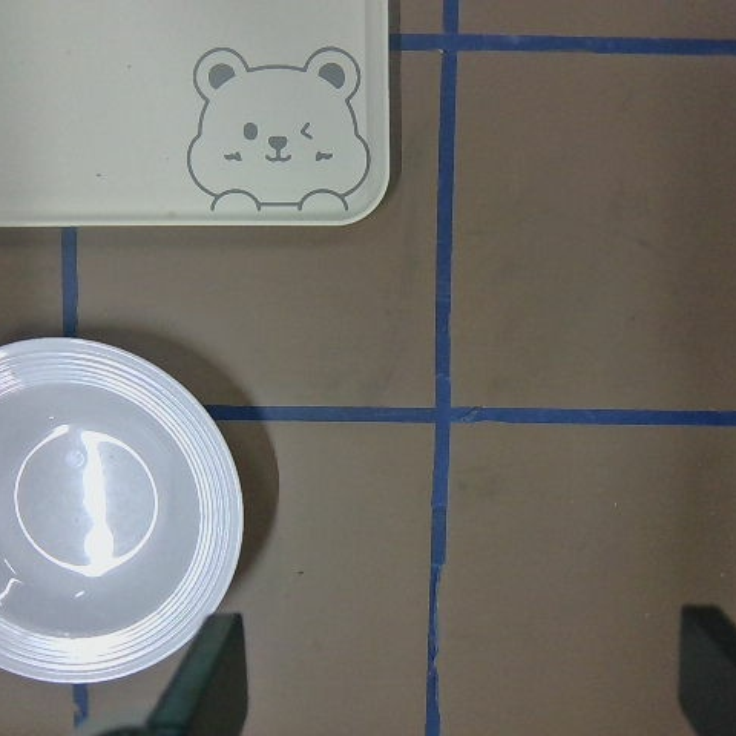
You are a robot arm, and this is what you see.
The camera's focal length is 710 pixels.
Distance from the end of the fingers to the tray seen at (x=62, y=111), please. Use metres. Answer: My estimate: 0.431 metres.
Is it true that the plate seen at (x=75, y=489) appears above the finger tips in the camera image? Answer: Yes.
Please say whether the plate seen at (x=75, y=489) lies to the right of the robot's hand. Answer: no
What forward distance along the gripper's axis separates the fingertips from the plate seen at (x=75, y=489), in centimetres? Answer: Still 31.0 centimetres.
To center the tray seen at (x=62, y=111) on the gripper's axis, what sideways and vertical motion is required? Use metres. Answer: To center the tray seen at (x=62, y=111) on the tool axis, the gripper moves 0.230 metres to the left and 0.187 metres up.
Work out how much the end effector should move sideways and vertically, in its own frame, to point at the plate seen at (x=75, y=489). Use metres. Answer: Shift 0.232 metres to the left and 0.058 metres down.
